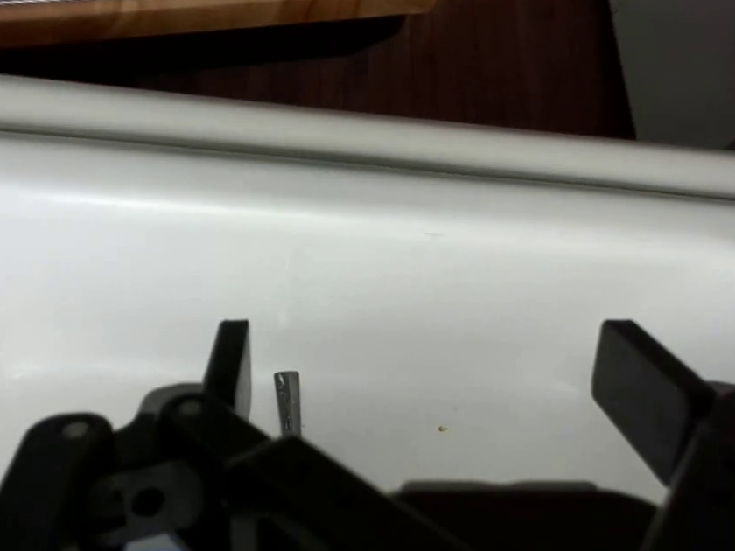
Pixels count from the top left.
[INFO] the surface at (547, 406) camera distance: 0.549 meters.
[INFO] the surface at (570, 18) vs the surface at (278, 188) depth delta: 1.446 meters.
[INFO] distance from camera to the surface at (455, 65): 1.661 meters.
